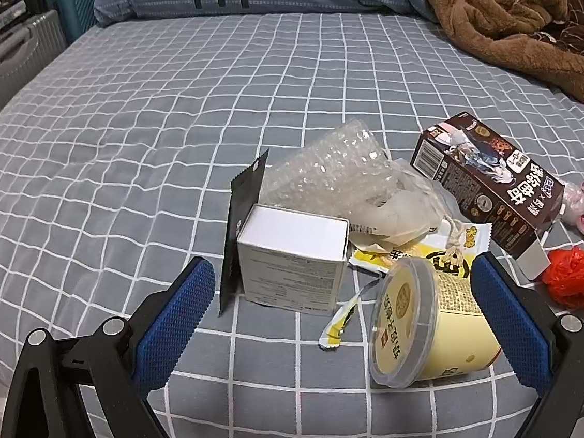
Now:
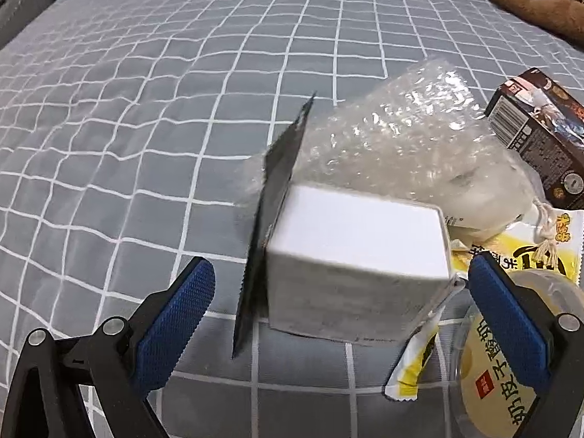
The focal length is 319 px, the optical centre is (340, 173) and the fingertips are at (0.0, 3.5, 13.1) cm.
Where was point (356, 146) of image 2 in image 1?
[300, 180]
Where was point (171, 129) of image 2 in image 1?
[182, 169]
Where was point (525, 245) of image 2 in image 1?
[437, 250]
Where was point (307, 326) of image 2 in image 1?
[268, 297]
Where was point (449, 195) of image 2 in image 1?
[365, 212]
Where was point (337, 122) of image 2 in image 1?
[289, 165]
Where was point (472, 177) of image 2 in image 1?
[384, 200]
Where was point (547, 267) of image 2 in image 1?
[453, 266]
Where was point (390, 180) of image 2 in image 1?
[322, 203]
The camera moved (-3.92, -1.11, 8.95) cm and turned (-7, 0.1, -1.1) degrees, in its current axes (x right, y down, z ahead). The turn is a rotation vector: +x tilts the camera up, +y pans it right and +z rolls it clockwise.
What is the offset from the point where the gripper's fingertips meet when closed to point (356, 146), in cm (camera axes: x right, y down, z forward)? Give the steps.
Same point in image 1: (300, 180)
Lens distortion: small
With the camera's turn undone = (300, 180) rotated by (7, -0.1, 1.1) degrees = (299, 140)
Disparity in x = 299 − 356 = -57 px
Pixels from centre = 299 − 340 = -41 px
Depth = (focal length × move right − pixels from centre × move ahead) / disparity = (319 × (-3.92) − (-41) × 8.95) / (-57) = (-1250.48 − (-366.95)) / (-57) = -883.53 / (-57) = 15.5 cm
Right of the camera = (x − centre x) × depth / focal length = (356 − 340) × 15.5 / 319 = 0.8 cm
Down from the camera = (y − centre y) × depth / focal length = (146 − 173) × 15.5 / 319 = -1.3 cm
From the fingertips = (right, down, depth) − fingertips = (0.8, -1.3, 15.5) − (0.0, 3.5, 13.1) = (0.8, -4.8, 2.4) cm
Would closing now pinch that exact spot? no
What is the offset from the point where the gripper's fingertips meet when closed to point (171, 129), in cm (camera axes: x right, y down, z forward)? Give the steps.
Same point in image 1: (182, 169)
Lens distortion: too large to triangulate
Depth ≈ 22.7 cm
Right of the camera ≈ -13.4 cm
Down from the camera ≈ -3.5 cm
From the fingertips = (right, down, depth) − fingertips = (-13.4, -3.5, 22.7) − (0.0, 3.5, 13.1) = (-13.4, -7.0, 9.6) cm
Would closing now pinch that exact spot? no
